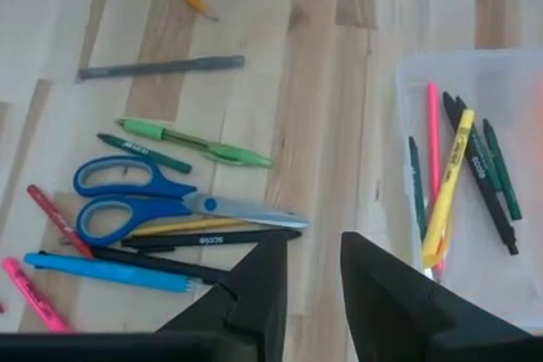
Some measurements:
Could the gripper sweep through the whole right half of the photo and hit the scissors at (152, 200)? no
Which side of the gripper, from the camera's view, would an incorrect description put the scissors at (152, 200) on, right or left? right
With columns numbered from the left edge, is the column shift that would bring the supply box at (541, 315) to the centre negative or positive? negative
